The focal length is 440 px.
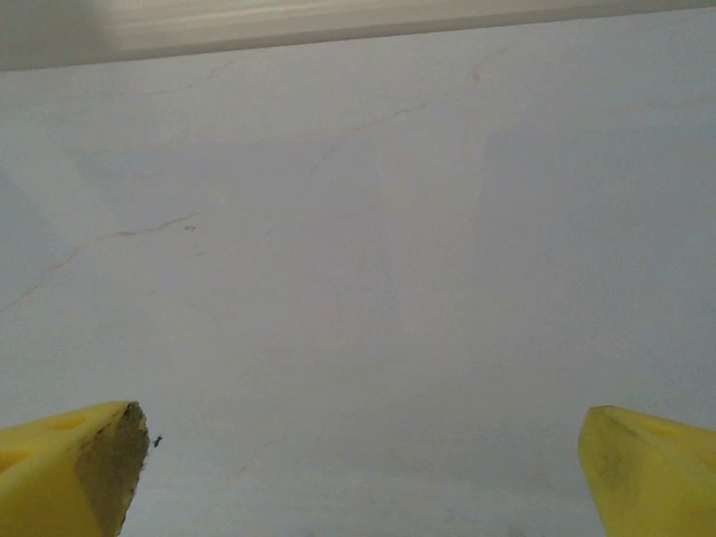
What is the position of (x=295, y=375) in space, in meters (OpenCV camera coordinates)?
(-0.024, 0.044, 0.180)

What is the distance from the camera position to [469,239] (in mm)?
213

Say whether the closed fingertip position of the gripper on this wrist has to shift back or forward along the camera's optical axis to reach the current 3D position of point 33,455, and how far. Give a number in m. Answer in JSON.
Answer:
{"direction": "back", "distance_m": 0.024}

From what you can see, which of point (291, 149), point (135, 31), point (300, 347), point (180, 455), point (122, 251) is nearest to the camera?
point (180, 455)

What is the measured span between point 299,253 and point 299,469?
10.4cm

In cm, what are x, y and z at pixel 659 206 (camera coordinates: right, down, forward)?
(14.6, -3.0, 20.9)

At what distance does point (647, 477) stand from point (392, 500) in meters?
0.09

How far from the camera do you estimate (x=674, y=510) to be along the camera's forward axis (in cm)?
6.8

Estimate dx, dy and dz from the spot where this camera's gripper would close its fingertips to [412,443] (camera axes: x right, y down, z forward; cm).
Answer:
(1.9, 2.9, 6.2)

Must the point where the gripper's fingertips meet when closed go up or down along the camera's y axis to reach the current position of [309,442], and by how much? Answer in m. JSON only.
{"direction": "down", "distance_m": 0.030}

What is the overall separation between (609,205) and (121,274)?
25.2cm

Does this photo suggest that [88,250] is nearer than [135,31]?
Yes

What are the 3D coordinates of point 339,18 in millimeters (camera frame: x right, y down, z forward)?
(-15, -225, 393)

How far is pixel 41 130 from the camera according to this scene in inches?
13.87

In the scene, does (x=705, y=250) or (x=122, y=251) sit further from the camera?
(x=122, y=251)

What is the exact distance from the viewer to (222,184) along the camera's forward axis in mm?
270

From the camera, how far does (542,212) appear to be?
0.712ft

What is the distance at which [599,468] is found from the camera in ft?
0.29

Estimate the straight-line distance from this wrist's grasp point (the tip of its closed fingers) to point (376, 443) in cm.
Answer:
7.1

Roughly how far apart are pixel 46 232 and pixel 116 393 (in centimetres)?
13.9

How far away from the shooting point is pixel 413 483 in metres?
0.15

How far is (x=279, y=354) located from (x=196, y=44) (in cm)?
37.1

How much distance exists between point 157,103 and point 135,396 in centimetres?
26.1

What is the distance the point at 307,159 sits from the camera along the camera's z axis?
27.3 cm

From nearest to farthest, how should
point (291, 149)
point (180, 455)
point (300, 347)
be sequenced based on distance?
point (180, 455)
point (300, 347)
point (291, 149)

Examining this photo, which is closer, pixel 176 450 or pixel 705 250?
pixel 176 450

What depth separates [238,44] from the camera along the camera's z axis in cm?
41.8
